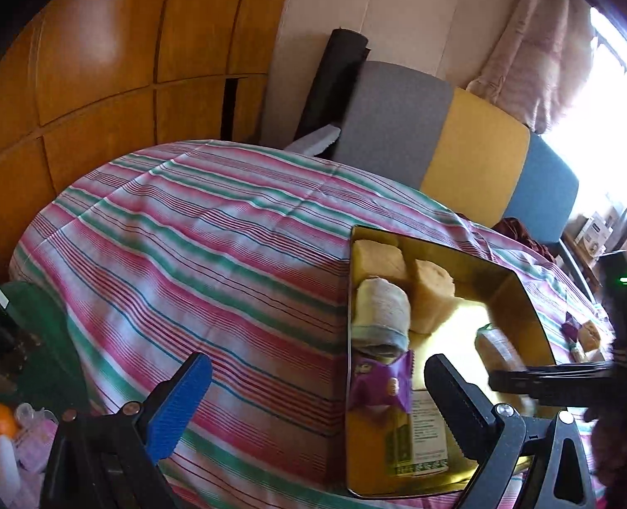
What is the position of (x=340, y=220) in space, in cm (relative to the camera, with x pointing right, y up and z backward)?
(4.2, 5.3, -39.2)

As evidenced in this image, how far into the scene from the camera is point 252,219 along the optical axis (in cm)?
35.3

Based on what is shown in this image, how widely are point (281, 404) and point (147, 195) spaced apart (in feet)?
1.26

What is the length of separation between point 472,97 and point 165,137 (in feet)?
3.69

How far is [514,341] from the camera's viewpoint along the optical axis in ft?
0.86

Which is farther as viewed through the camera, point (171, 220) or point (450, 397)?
point (171, 220)

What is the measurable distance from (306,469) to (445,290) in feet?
0.72

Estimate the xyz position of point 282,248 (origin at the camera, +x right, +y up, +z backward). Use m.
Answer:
(-0.039, 0.008, -0.321)

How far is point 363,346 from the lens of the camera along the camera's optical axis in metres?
0.21

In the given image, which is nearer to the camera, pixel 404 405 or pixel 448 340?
pixel 404 405

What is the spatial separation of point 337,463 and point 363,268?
7.48 inches

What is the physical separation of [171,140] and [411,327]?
0.90m

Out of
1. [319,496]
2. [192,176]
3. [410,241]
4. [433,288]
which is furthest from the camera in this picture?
[192,176]

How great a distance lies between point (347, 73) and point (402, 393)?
1.13 m

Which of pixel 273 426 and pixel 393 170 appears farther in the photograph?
pixel 393 170

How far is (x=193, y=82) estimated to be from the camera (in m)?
0.67

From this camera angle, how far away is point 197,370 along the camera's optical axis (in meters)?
0.09

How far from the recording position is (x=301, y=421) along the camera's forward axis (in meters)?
0.17

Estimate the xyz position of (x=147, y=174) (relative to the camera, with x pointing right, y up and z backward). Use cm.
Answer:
(-32.9, 16.8, -41.6)

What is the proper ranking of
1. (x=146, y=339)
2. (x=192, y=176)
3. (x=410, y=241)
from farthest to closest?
1. (x=192, y=176)
2. (x=410, y=241)
3. (x=146, y=339)

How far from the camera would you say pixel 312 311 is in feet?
0.84

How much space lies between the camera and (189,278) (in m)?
0.26

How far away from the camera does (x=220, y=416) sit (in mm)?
159
